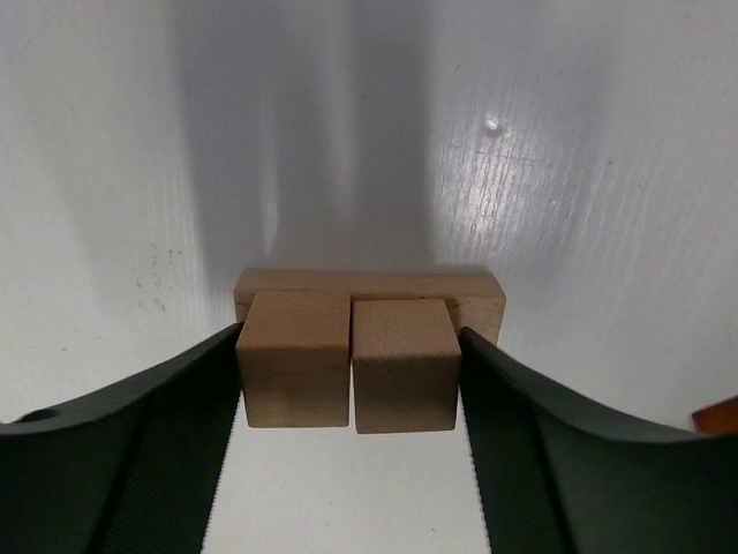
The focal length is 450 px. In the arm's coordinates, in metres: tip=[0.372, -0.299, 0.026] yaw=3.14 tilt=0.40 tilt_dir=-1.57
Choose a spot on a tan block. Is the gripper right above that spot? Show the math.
Tan block: pixel (293, 341)
Where the gripper would land: (349, 333)
Offset right in the picture ≈ -0.014 m
Offset up in the picture ≈ 0.013 m
Picture right, in the arm's axes = (cos(yaw), sin(yaw)) = (cos(3.14), sin(3.14)) = (-1.000, 0.002)
Picture up, in the arm's axes = (-sin(yaw), cos(yaw)) = (-0.002, -1.000)
Move = offset right × picture right + offset up × picture up = -0.014 × (-1.000, 0.002) + 0.013 × (-0.002, -1.000) = (0.014, -0.013) m
Goal = tip + move = (0.372, -0.299) + (0.014, -0.013) = (0.386, -0.312) m
Length of the move = √(0.014² + (-0.013)²) = 0.019 m
Lined up (within 0.02 m)? 0.019 < 0.02, so yes
